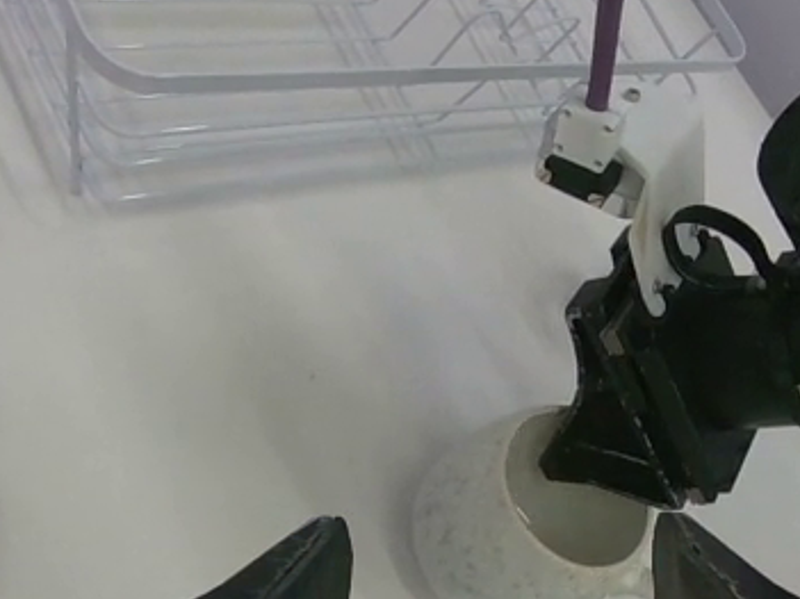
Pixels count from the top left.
If this photo were printed on thin paper and viewed from the back against a light, which side would the white speckled mug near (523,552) be on, right or left?
Answer:
left
Which side border of the image, left or right, has more space between it and the white speckled mug?
Answer:
left
